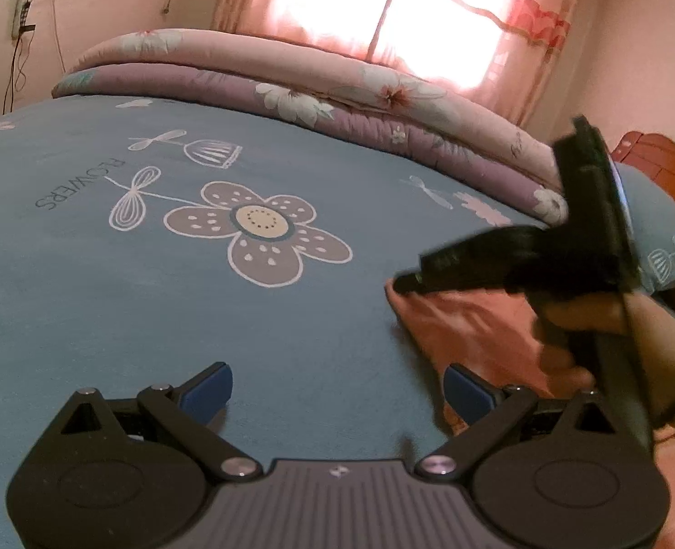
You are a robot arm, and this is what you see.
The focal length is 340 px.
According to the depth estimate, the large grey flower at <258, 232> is 298 millimeters from the camera.
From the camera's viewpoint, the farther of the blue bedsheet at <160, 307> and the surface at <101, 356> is the blue bedsheet at <160, 307>.
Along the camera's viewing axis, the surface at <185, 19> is 1619 millimeters out.
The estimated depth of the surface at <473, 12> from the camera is 1554 millimeters.
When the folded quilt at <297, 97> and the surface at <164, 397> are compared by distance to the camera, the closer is the surface at <164, 397>.
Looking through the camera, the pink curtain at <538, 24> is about 1498 millimeters away.
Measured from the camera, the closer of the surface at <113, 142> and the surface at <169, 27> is the surface at <113, 142>.
